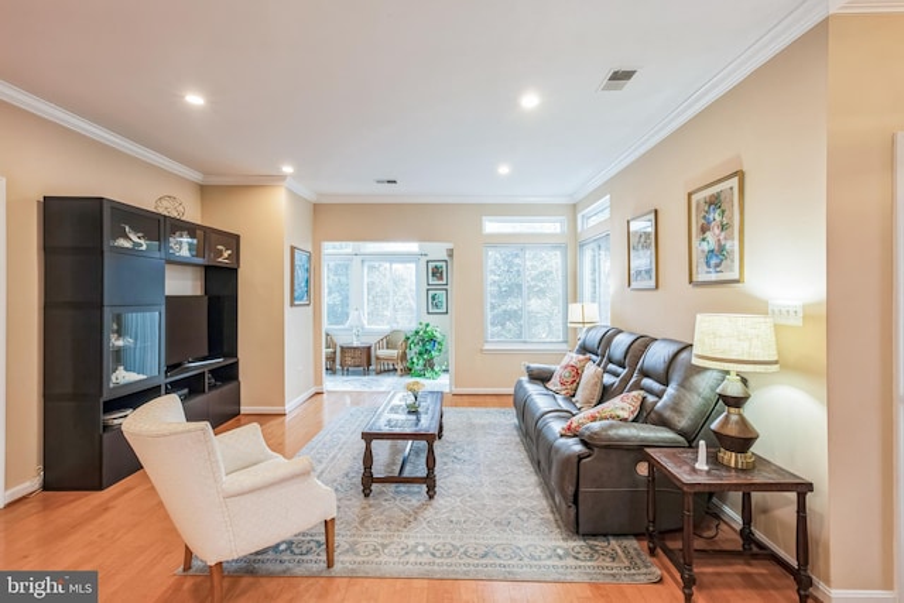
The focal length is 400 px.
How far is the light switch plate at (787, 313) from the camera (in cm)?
214.5
